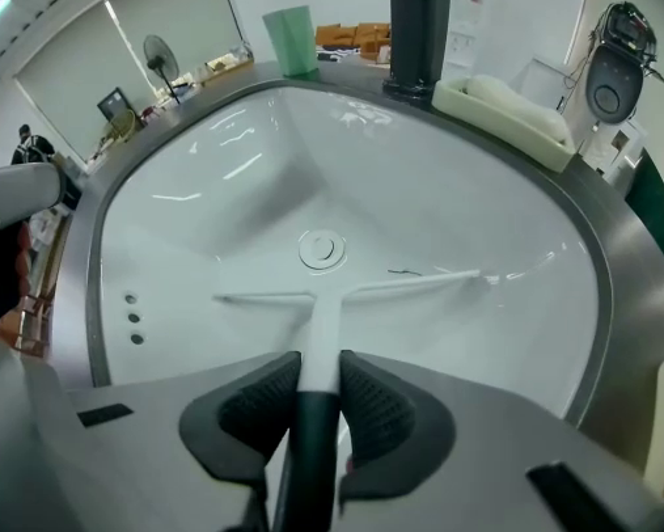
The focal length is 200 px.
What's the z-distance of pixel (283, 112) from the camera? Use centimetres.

It's 24.6cm away.

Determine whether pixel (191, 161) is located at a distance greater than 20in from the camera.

No.

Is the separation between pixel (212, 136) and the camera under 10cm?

No.

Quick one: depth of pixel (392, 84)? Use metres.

It's 0.145m away.

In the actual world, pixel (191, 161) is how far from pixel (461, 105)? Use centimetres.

Somewhere around 33.4cm.

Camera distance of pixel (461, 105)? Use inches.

4.3in.

